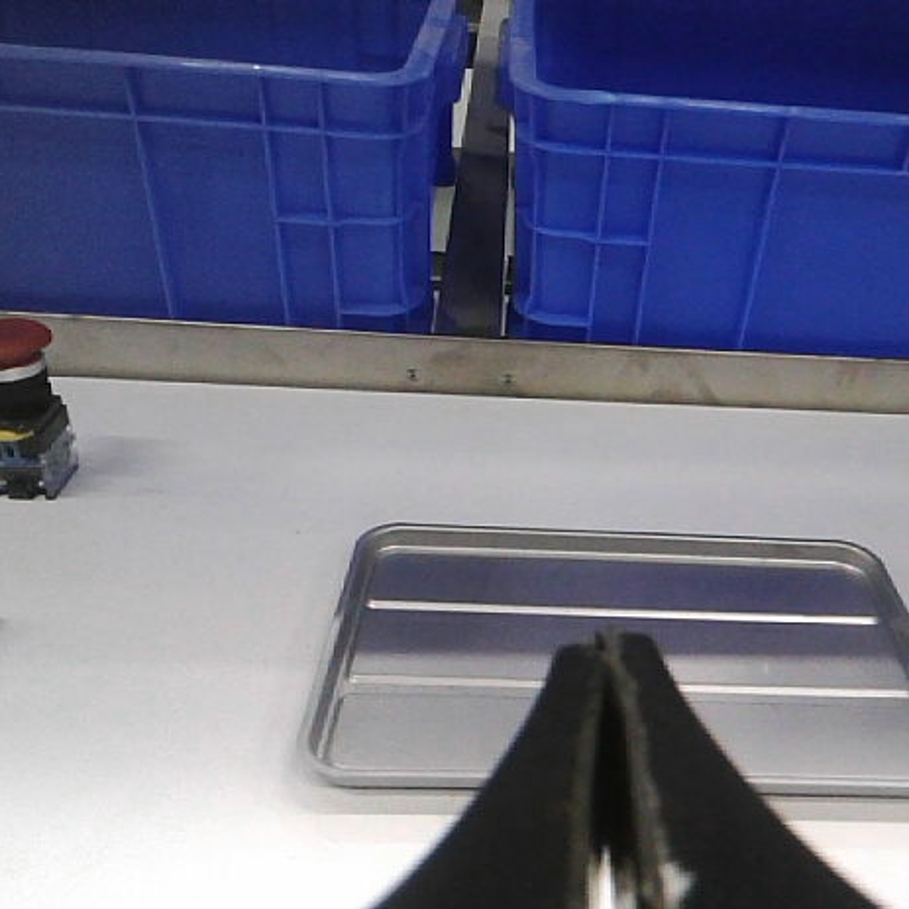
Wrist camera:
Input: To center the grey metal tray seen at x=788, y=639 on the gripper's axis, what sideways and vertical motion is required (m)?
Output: Go 0.078 m right and 0.145 m down.
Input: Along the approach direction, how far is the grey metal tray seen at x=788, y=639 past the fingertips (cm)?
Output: It's 25.3 cm.
